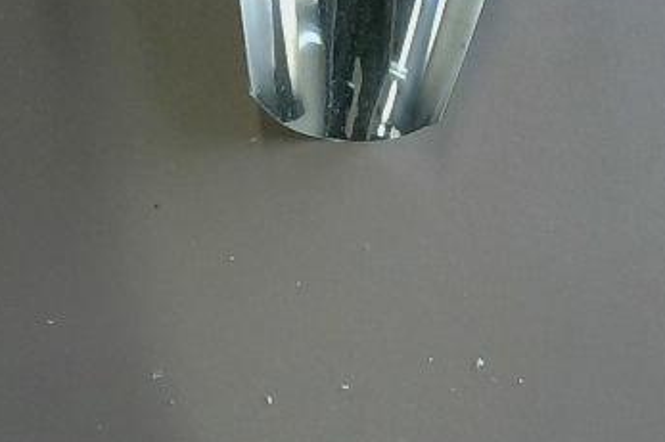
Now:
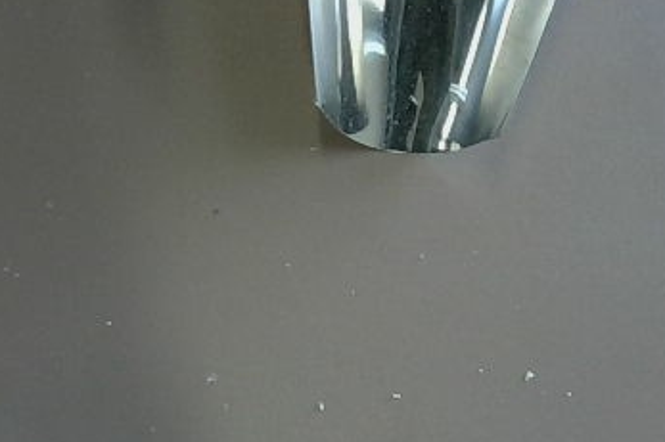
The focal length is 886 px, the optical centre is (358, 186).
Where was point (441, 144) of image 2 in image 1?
[381, 130]
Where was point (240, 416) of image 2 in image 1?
[187, 412]
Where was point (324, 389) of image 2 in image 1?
[272, 382]
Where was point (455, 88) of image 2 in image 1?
[393, 72]
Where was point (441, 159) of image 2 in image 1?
[382, 147]
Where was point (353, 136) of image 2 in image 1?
[291, 125]
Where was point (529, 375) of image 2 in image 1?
[480, 363]
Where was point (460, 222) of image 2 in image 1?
[406, 210]
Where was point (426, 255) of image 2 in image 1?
[372, 244]
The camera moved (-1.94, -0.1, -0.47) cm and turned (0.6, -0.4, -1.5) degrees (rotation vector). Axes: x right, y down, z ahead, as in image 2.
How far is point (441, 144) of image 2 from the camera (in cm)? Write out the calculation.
Same point in image 1: (381, 130)
Lens distortion: small
Without the rotation = (381, 130) rotated by (-0.6, 0.4, 1.5) degrees = (389, 140)
Shift in x = 389 - 441 = -52 px
Pixels from centre = 389 - 358 = 31 px
Depth = (focal length · move right - pixels from centre · move ahead) / shift = (886 · (-1.94) - 31 · (-0.47)) / (-52) = (-1718.84 - (-14.57)) / (-52) = -1704.27 / (-52) = 32.8 cm
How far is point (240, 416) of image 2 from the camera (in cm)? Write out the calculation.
Same point in image 1: (187, 412)
Lens distortion: small
Without the rotation = (187, 412) rotated by (-0.6, 0.4, 1.5) degrees = (187, 417)
Shift in x = 187 - 240 = -53 px
Pixels from centre = 187 - 358 = -171 px
Depth = (focal length · move right - pixels from centre · move ahead) / shift = (886 · (-1.94) - (-171) · (-0.47)) / (-53) = (-1718.84 - 80.37) / (-53) = -1799.21 / (-53) = 33.9 cm
